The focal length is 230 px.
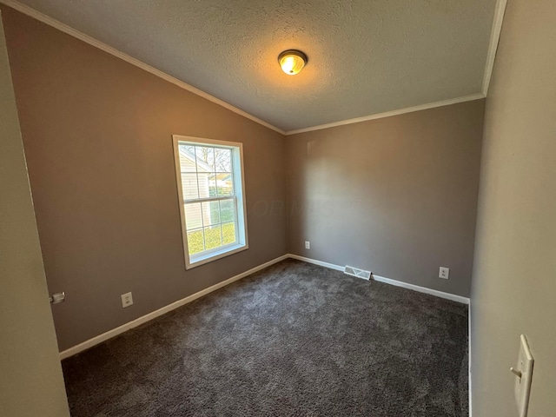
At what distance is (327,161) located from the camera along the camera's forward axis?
321cm

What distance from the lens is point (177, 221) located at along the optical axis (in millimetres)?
2482

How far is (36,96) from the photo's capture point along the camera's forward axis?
1.63 m

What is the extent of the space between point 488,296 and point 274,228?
2807 millimetres

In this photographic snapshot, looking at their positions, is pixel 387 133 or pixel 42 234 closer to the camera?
pixel 42 234

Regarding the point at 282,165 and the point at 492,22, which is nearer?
the point at 492,22

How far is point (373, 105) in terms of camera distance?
8.14ft

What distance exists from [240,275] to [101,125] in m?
2.26

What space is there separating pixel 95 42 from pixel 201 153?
4.18 ft

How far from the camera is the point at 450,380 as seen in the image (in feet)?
5.01

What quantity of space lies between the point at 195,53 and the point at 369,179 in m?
2.26

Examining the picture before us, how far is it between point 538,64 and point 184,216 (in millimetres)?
2611

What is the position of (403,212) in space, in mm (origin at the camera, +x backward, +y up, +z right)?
(-2674, -46, 1465)

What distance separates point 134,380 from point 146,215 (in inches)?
52.3

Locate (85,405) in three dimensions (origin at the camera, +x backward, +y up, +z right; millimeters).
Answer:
(-1438, -1234, -1207)

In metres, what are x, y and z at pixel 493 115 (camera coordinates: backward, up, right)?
(-1.35, 0.55, 1.27)

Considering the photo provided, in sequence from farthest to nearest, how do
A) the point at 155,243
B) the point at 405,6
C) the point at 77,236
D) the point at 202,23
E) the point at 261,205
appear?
1. the point at 261,205
2. the point at 155,243
3. the point at 77,236
4. the point at 202,23
5. the point at 405,6

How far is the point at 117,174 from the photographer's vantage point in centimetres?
203

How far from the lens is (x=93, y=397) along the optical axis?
1487 mm

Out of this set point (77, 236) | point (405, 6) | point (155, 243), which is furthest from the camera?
point (155, 243)

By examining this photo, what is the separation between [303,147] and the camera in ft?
11.3

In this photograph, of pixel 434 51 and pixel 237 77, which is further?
pixel 237 77

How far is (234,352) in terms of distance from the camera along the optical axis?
1.84 meters
